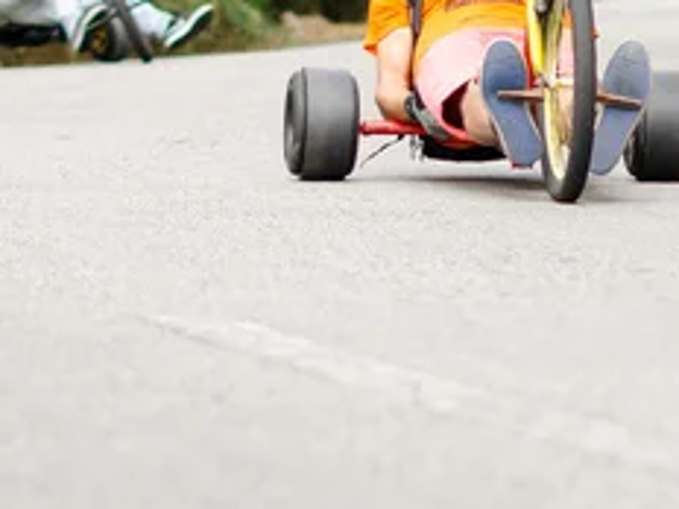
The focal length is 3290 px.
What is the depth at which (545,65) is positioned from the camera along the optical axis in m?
11.7

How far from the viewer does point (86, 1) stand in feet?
89.6

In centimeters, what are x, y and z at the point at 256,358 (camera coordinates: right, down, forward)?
(-19, 24, 767)

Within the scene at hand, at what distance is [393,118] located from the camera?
12.8 meters

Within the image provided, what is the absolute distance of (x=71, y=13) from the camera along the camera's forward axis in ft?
89.6

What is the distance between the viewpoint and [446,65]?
12.4 metres

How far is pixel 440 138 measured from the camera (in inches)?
503

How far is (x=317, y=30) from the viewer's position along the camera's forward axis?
40064mm

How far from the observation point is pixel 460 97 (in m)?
12.4

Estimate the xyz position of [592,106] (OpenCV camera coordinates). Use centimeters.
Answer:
(86, -50, 1118)

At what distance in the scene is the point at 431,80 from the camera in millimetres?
12449

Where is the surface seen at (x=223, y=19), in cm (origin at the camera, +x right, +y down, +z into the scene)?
(-132, -268, 3743)
